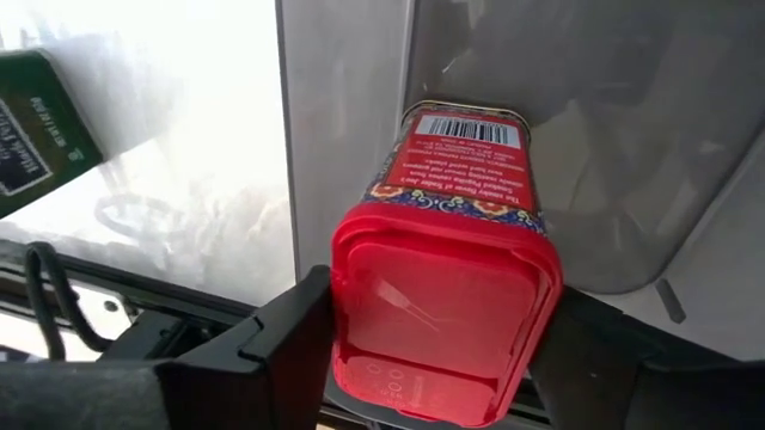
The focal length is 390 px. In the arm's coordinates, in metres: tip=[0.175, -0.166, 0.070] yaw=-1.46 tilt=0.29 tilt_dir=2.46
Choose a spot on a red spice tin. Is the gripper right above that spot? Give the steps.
Red spice tin: pixel (448, 312)
Where the gripper would land: (421, 287)
Gap right in the picture ≈ 0.009 m
Gap up in the picture ≈ 0.016 m (as if seen from straight overhead; perspective puts the point's pixel below the landing spot)
Picture right, in the arm's axes = (cos(yaw), sin(yaw)) = (cos(-1.46), sin(-1.46)) = (0.111, -0.994)
Picture up, in the arm's axes = (-sin(yaw), cos(yaw)) = (0.994, 0.111)
Move = gap right × picture right + gap up × picture up = 0.009 × (0.111, -0.994) + 0.016 × (0.994, 0.111) = (0.017, -0.007) m
New position = tip + move = (0.175, -0.166) + (0.017, -0.007) = (0.192, -0.173) m
Distance to move = √(0.017² + (-0.007)²) = 0.018 m
Lined up (within 0.02 m)? 0.018 < 0.02, so yes
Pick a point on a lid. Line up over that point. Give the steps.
Lid: pixel (344, 317)
Where the gripper would land: (421, 287)
Gap right in the picture ≈ -0.014 m
Gap up in the picture ≈ 0.011 m (as if seen from straight overhead; perspective puts the point's pixel below the landing spot)
Picture right, in the arm's axes = (cos(yaw), sin(yaw)) = (cos(-1.46), sin(-1.46)) = (0.111, -0.994)
Picture up, in the arm's axes = (-sin(yaw), cos(yaw)) = (0.994, 0.111)
Move = gap right × picture right + gap up × picture up = -0.014 × (0.111, -0.994) + 0.011 × (0.994, 0.111) = (0.009, 0.015) m
New position = tip + move = (0.175, -0.166) + (0.009, 0.015) = (0.184, -0.151) m
Distance to move = √(0.009² + 0.015²) = 0.017 m
Already lined up (within 0.02 m)? 0.017 < 0.02, so yes
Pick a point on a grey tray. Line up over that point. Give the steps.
Grey tray: pixel (669, 142)
Where the gripper would land: (421, 287)
Gap right in the picture ≈ 0.084 m
Gap up in the picture ≈ 0.022 m
Picture right, in the arm's axes = (cos(yaw), sin(yaw)) = (cos(-1.46), sin(-1.46)) = (0.111, -0.994)
Picture up, in the arm's axes = (-sin(yaw), cos(yaw)) = (0.994, 0.111)
Move = gap right × picture right + gap up × picture up = 0.084 × (0.111, -0.994) + 0.022 × (0.994, 0.111) = (0.031, -0.081) m
New position = tip + move = (0.175, -0.166) + (0.031, -0.081) = (0.206, -0.247) m
Distance to move = √(0.031² + (-0.081)²) = 0.087 m
Already lined up (within 0.02 m)? 0.087 ≥ 0.02, so no
